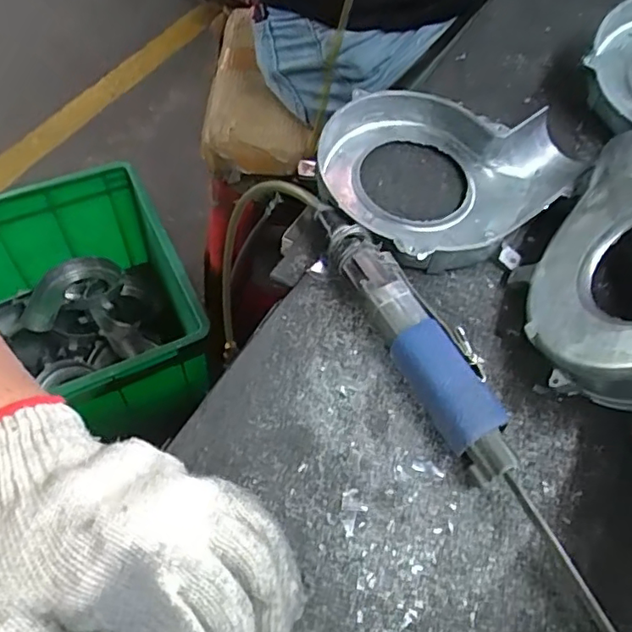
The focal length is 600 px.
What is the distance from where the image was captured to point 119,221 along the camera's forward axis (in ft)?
3.844

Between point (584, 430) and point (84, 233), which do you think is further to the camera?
point (84, 233)

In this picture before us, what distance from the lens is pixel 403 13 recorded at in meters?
0.709

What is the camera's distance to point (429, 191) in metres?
0.438

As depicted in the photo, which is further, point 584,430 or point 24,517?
point 584,430

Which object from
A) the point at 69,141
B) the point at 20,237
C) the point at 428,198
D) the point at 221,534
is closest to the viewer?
the point at 221,534

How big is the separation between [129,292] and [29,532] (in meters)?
0.996

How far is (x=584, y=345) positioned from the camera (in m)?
0.316

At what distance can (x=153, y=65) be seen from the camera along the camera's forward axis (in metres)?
1.649

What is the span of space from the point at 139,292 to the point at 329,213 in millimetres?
887

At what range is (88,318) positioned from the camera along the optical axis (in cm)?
110.5

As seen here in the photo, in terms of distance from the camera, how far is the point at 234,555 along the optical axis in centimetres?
25.8

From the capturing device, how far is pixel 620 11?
1.577 feet

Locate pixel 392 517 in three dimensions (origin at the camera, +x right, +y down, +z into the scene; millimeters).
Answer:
(40, 105, 311)

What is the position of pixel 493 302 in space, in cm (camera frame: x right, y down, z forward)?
(11.8, -0.9, 39.7)

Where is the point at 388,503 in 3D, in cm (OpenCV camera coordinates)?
(3.8, 9.9, 31.5)

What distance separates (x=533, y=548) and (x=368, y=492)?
88mm

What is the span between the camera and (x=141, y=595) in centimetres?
22.4

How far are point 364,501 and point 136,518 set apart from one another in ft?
0.409

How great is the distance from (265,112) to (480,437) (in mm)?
625

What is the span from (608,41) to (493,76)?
0.099 metres

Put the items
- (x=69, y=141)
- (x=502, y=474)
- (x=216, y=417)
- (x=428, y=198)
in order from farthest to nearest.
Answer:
(x=69, y=141) → (x=428, y=198) → (x=216, y=417) → (x=502, y=474)

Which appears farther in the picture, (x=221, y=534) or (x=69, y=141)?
(x=69, y=141)
